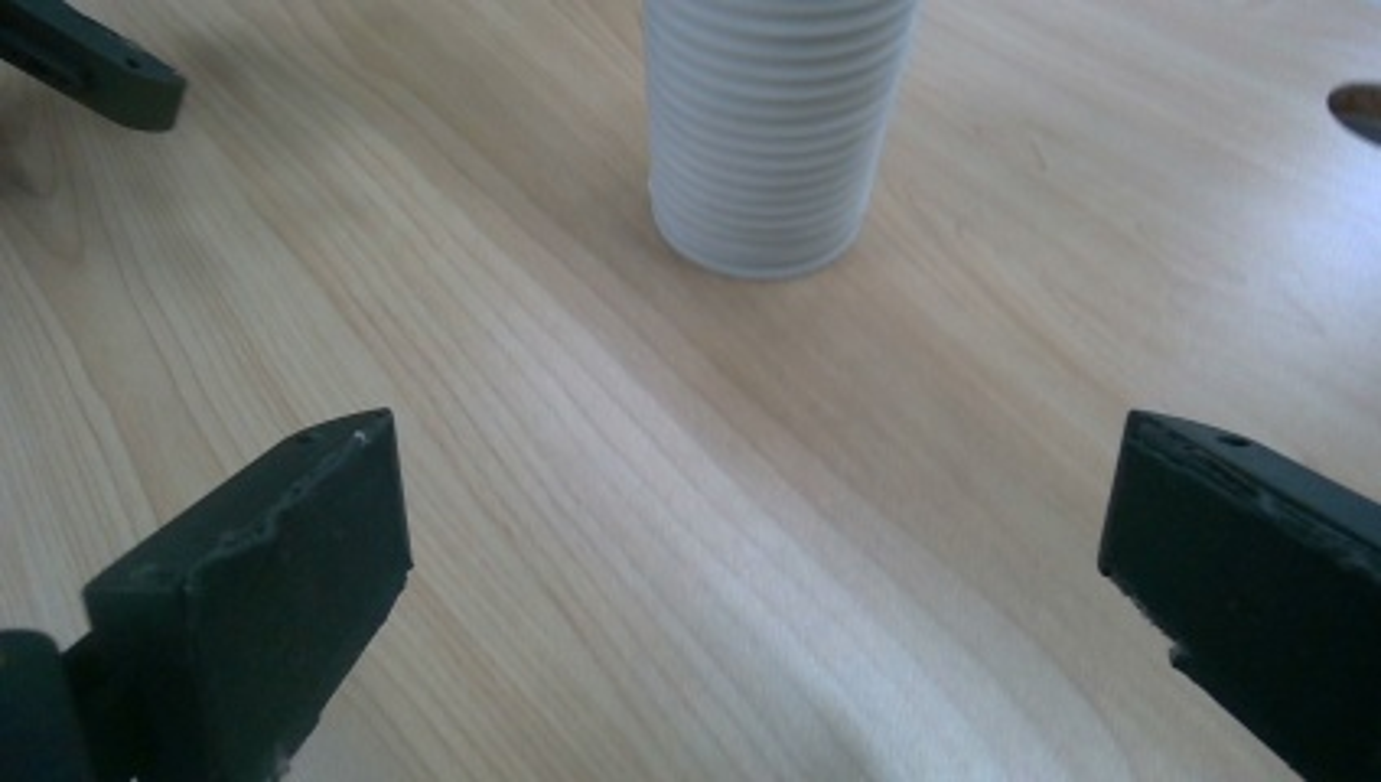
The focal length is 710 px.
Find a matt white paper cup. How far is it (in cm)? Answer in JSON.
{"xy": [773, 73], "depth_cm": 16.9}
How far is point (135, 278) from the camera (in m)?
0.23
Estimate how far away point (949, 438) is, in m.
0.20
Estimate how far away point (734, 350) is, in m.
0.21
